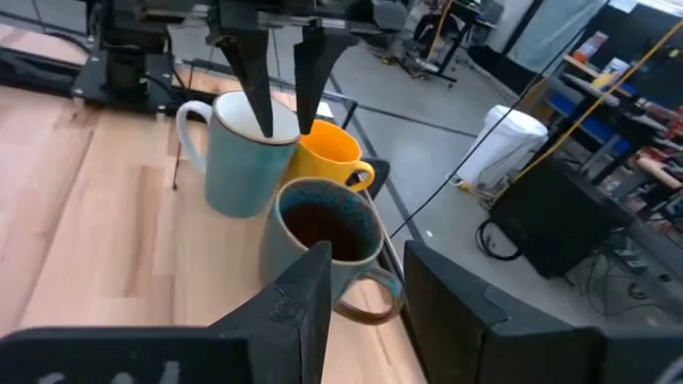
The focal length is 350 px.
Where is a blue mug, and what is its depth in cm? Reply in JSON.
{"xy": [245, 163], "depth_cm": 34.7}
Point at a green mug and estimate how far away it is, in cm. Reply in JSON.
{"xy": [321, 212], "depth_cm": 35.2}
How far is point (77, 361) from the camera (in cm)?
3.5
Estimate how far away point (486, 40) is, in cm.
504.0
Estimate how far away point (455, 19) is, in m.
3.880
